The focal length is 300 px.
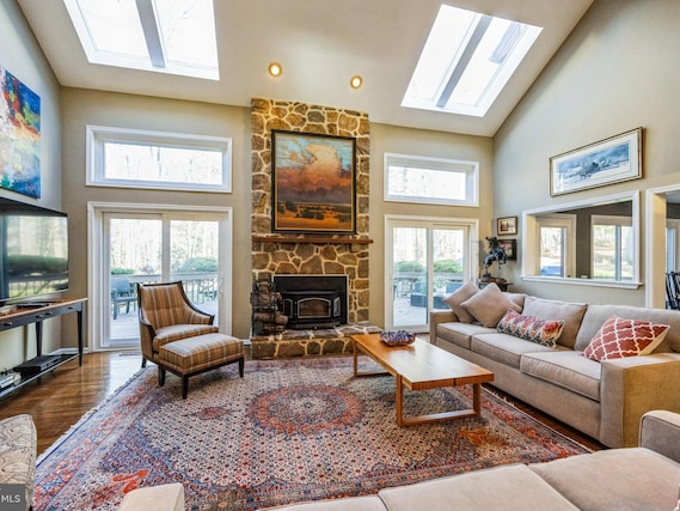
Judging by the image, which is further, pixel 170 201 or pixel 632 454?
pixel 170 201

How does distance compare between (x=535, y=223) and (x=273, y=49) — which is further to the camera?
(x=535, y=223)

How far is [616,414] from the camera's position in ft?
6.54

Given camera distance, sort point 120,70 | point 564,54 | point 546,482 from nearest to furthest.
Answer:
point 546,482
point 120,70
point 564,54

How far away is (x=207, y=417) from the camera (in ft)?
7.68

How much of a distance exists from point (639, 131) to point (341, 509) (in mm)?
4833

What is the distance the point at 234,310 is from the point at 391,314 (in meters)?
2.50

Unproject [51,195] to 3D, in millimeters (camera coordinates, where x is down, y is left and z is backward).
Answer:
(-741, 3571, -3581)

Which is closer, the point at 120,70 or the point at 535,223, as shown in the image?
the point at 120,70

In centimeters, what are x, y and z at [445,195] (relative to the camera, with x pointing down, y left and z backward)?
(-107, -186, -556)

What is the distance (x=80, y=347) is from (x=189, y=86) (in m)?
3.53

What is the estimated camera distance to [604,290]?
13.3ft

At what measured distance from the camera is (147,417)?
231cm

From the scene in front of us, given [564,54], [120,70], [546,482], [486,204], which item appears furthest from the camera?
[486,204]

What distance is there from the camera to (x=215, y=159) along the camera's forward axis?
4.44 m

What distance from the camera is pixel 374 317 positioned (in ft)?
16.5

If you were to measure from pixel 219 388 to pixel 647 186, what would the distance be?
5099 millimetres

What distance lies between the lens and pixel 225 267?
4.37m

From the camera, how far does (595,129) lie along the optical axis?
4093mm

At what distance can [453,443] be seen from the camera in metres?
2.09

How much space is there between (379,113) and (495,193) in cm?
258

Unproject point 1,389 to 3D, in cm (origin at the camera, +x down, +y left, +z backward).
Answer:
(109, 276, -234)

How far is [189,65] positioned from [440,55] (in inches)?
140
